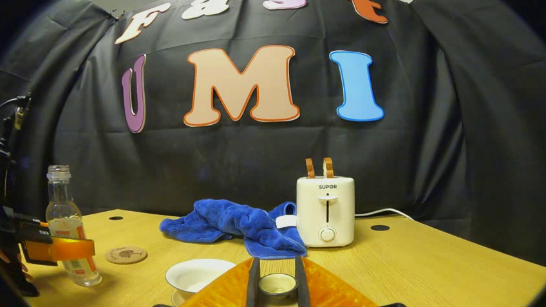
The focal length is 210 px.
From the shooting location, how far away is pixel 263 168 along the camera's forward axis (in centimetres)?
65.1

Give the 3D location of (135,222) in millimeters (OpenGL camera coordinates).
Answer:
(-471, -251, -554)

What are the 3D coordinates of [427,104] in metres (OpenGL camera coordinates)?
(0.558, 0.219, -0.583)

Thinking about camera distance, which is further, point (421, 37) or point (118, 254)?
point (421, 37)

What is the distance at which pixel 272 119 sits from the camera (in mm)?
657

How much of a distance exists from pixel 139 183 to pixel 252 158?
46.6 centimetres

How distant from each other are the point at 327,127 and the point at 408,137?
11.45 inches

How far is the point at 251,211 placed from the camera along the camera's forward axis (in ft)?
1.555

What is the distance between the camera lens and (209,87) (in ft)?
2.199

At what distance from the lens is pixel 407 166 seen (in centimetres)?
59.4

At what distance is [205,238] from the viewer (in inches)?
17.01

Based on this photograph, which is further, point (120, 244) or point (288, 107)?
point (288, 107)

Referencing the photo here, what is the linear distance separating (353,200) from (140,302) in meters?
0.432

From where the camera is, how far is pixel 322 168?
637 millimetres

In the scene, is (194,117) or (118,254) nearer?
(118,254)

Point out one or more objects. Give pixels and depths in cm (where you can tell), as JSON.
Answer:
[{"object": "crumpled blue cloth", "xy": [234, 226], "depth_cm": 44.0}, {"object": "teacup lid", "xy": [277, 284], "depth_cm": 10.1}, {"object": "white toaster", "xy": [326, 212], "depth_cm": 39.3}, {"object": "bottle", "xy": [65, 224]}, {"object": "round coaster", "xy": [125, 254], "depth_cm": 29.4}]

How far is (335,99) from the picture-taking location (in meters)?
0.650

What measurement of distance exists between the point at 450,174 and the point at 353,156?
379 mm
